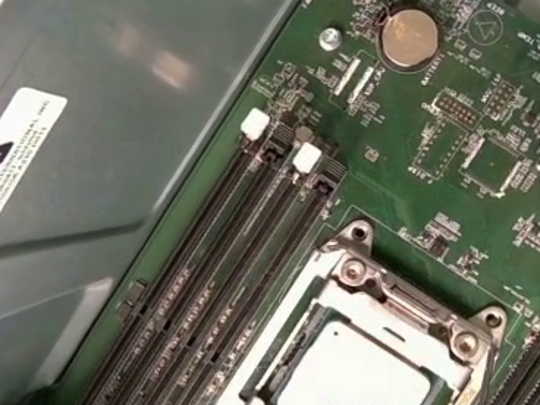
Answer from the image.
### Quick one: depth of the spot at pixel (99, 278)?
[A] 0.197 m
[B] 0.421 m
[A]

### What's the distance from my viewpoint to the spot at pixel (220, 131)?
[A] 0.208 m
[B] 0.421 m
[A]

### How far is the spot at pixel (423, 181) from me, looking through this camera?
[A] 0.200 m
[B] 0.783 m
[C] 0.396 m
[A]

### Tell me the distance from the viewpoint to the spot at pixel (385, 345).
[A] 0.197 m
[B] 0.099 m
[A]

### I need to know which of the spot at pixel (452, 153) and the spot at pixel (65, 69) is farther from the camera.
[A] the spot at pixel (452, 153)
[B] the spot at pixel (65, 69)
[A]

### need distance the spot at pixel (220, 131) to the spot at pixel (137, 162)
[A] 0.049 m
[B] 0.222 m
[C] 0.104 m
[A]

### Need depth of the spot at pixel (137, 162) from the camera.
[A] 0.165 m
[B] 0.317 m
[A]

